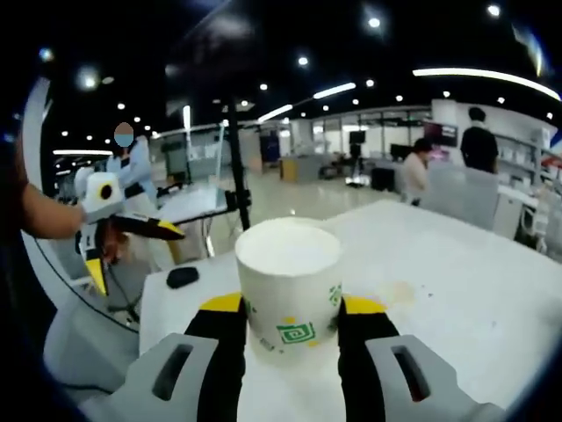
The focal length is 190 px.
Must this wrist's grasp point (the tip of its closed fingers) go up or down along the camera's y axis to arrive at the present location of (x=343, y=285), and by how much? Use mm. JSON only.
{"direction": "down", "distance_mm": 109}

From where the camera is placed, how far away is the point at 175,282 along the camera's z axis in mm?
396

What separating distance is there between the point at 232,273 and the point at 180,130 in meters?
6.491

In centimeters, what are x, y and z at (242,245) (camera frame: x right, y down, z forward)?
(-2.3, 1.5, 8.7)

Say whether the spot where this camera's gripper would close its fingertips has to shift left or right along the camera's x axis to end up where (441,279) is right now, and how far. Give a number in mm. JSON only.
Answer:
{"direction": "right", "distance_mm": 376}

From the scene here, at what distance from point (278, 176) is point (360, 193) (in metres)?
3.134

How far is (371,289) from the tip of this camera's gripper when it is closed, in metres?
0.318

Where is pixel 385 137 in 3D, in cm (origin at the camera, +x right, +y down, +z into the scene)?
(285.8, -229.8, 474.7)

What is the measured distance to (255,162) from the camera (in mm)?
5914

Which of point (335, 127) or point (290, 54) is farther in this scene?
point (335, 127)

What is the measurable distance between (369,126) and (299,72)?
2883mm

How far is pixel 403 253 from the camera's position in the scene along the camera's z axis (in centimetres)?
47.7

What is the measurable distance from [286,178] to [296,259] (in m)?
5.712

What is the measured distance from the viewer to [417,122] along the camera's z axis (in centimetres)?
386.7

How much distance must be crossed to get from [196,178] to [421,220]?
20.289ft

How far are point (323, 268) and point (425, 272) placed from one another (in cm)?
47.6

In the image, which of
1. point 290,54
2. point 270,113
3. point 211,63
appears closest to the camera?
point 211,63

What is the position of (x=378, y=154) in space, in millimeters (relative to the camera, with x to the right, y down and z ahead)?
(2652, -1781, 4913)

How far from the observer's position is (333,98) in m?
4.927

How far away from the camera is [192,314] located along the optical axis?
32.0 centimetres

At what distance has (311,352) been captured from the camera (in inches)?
3.33

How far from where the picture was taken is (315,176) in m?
5.501

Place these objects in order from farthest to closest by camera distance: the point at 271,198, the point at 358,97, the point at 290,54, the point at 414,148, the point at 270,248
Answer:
the point at 358,97
the point at 271,198
the point at 290,54
the point at 414,148
the point at 270,248

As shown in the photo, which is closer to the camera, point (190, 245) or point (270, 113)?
point (190, 245)

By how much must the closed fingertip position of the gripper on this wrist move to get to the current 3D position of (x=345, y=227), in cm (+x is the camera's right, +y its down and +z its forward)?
(20.0, -0.5, 56.0)

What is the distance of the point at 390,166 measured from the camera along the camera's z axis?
378.0 cm

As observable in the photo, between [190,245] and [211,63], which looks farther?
[190,245]
